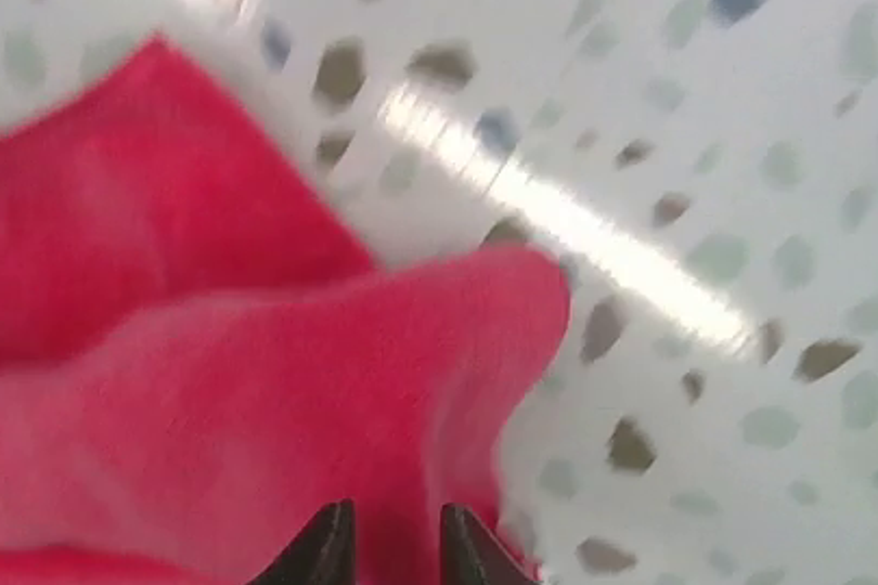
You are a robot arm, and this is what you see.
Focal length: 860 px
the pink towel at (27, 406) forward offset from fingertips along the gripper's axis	7.4 cm.
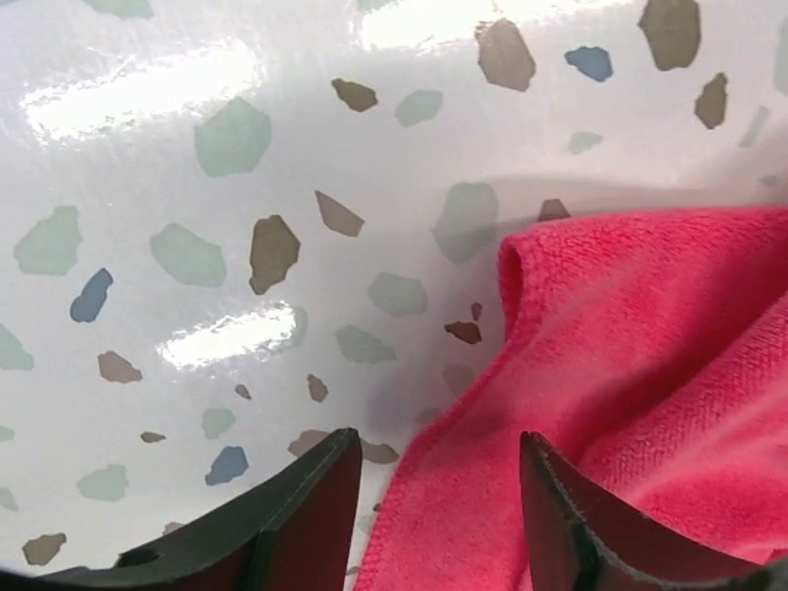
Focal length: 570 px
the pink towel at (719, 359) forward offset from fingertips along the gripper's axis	1.1 cm.
